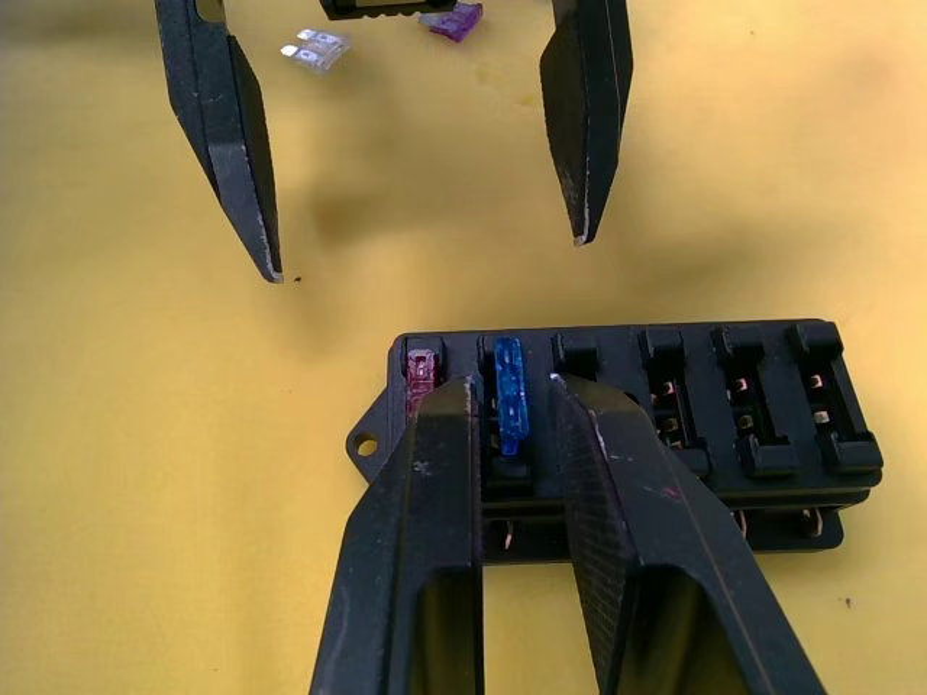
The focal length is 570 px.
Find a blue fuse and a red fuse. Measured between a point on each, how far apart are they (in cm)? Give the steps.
Blue fuse: pixel (506, 390), depth ~ 10.5 cm
Red fuse: pixel (423, 368), depth ~ 11.3 cm
Difference in the image plane ~ 1.6 cm
Depth difference = 11.3 - 10.5 = 0.8 cm
Total distance = sqrt(difference in the image plane**2 + depth difference**2) = sqrt(1.6**2 + 0.8**2) = 1.8 cm
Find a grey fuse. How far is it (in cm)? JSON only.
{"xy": [316, 49], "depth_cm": 18.8}
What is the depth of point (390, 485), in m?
0.07
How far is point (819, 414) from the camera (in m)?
0.11
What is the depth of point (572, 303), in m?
0.15
